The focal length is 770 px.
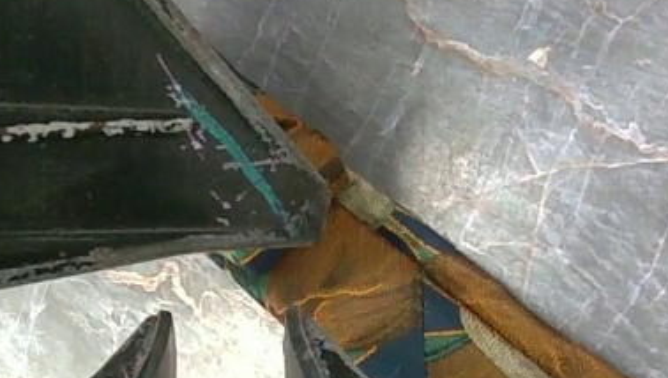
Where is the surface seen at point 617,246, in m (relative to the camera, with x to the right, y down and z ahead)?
(0.058, 0.012, 0.167)

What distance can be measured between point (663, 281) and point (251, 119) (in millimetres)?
91

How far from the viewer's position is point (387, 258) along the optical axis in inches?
6.78

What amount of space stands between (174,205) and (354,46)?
0.256ft

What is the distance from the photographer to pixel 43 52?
4.51 inches

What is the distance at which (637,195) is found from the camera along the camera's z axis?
167 mm

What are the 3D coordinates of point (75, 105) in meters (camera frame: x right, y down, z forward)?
(-0.042, -0.013, 0.119)

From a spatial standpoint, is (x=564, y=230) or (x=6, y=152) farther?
(x=564, y=230)

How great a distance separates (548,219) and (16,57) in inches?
4.50

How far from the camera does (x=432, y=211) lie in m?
0.180

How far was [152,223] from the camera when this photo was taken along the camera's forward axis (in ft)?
0.434

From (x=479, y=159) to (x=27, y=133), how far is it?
0.333 feet

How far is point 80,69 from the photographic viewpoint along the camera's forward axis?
0.118 metres

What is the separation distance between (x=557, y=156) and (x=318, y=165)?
5.2 centimetres

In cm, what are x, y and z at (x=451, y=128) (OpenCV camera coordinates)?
(2.6, -1.4, 18.2)

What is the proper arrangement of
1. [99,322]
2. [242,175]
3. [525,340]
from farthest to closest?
1. [99,322]
2. [525,340]
3. [242,175]

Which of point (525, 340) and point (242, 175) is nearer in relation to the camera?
point (242, 175)

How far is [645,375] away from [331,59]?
100 millimetres

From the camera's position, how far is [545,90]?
0.177 metres

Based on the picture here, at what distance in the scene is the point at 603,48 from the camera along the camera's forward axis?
0.174 m

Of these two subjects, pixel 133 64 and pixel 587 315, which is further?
pixel 587 315

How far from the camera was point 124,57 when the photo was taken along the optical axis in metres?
0.121

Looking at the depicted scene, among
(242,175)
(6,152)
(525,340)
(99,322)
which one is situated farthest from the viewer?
(99,322)
